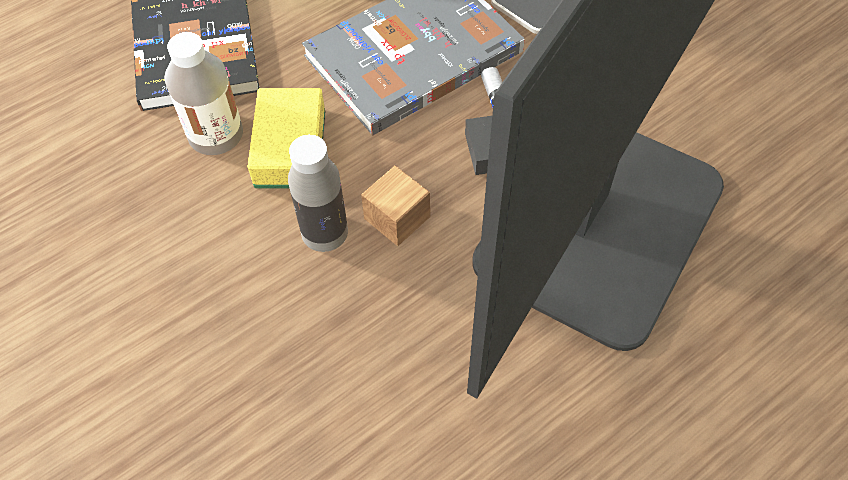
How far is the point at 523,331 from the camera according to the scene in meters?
0.760

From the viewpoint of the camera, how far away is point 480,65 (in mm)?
896

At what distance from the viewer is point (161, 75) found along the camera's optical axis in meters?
0.890

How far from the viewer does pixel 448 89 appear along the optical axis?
2.927ft

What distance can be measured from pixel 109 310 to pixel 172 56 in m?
0.230

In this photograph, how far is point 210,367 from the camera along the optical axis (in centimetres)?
74.6

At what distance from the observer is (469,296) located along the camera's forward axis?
77.8 centimetres

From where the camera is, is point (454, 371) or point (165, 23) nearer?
point (454, 371)

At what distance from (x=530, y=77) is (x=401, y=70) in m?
0.571

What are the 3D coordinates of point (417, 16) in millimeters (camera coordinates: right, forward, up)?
(-7, 927, 237)

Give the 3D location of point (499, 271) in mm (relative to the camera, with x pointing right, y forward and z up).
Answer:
(39, 454, -16)

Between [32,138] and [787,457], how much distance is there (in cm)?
75.4

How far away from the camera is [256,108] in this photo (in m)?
0.845

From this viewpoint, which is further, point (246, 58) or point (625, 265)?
point (246, 58)

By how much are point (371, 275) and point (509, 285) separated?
12.08 inches

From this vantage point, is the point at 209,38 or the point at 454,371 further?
the point at 209,38

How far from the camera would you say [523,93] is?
33.3cm
